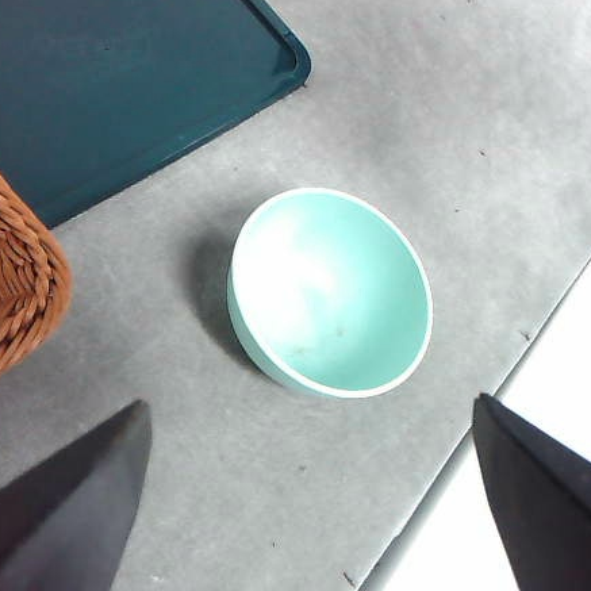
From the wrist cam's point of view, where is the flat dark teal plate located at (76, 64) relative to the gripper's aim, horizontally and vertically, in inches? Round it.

6 in left and 2 in up

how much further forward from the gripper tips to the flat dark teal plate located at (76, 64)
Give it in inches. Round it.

11 in

